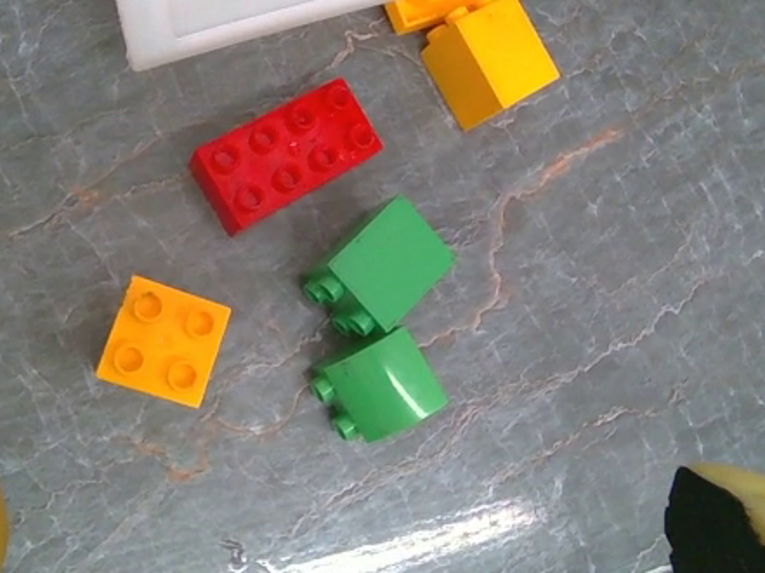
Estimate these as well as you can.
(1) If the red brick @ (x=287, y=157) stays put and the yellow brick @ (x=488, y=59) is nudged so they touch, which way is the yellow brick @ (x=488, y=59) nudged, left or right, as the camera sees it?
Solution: left
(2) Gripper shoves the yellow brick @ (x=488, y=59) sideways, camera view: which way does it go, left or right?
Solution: right
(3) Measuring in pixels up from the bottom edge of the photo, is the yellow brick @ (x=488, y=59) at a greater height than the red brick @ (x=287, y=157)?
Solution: yes
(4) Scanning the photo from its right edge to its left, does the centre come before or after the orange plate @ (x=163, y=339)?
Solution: before
